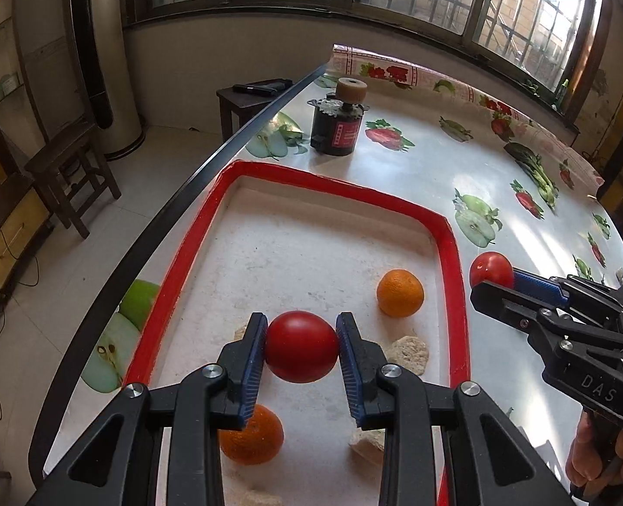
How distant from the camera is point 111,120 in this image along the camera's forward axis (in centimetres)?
117.7

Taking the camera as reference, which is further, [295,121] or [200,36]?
[200,36]

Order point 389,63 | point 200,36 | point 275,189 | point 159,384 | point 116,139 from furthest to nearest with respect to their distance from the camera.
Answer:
point 116,139
point 200,36
point 389,63
point 275,189
point 159,384

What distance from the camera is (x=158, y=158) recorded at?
141.4 centimetres

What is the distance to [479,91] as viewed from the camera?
0.391 m

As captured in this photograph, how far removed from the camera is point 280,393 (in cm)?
15.0

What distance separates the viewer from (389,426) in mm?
66

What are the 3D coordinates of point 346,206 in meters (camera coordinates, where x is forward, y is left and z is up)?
(0.240, -0.032, 0.042)

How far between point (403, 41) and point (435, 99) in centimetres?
80.9

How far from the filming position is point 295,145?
12.05 inches

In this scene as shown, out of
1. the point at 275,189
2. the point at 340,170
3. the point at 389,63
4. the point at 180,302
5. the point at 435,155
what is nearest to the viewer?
the point at 180,302

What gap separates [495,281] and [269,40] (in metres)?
1.464

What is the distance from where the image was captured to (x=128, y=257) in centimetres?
19.1

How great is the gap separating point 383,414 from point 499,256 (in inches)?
4.93

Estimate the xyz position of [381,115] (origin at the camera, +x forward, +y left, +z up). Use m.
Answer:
(0.403, -0.121, 0.233)

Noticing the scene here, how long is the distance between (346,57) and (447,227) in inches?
14.88

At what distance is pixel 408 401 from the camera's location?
6.4 cm

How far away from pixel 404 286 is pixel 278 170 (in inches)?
5.43

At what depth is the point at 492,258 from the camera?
0.441 ft

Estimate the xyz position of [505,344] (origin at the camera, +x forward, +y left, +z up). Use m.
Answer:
(0.193, -0.184, -0.086)

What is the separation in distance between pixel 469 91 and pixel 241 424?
594mm

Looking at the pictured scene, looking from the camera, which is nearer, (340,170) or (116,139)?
(340,170)

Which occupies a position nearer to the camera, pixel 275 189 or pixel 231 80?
pixel 275 189
